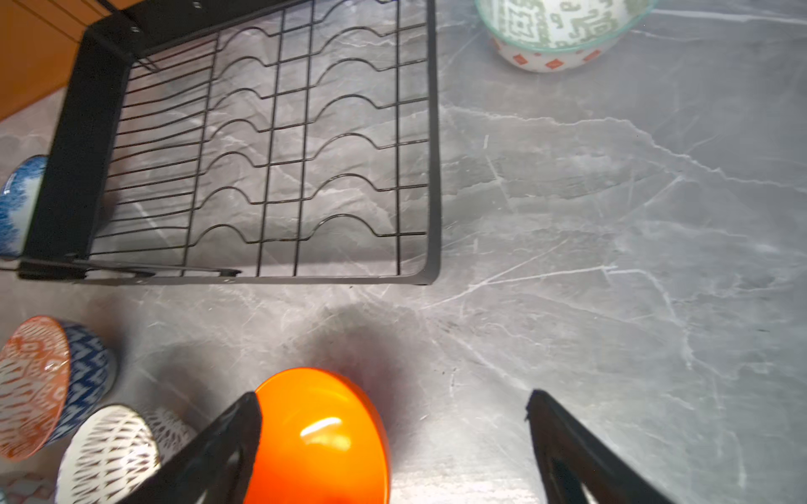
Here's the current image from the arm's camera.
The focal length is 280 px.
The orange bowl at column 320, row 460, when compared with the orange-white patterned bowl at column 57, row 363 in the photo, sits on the right.
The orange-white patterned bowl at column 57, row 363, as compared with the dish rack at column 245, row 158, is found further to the left in the image.
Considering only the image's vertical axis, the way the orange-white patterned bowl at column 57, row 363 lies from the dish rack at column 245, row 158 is down.
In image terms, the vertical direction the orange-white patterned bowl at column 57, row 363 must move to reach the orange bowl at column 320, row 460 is down.
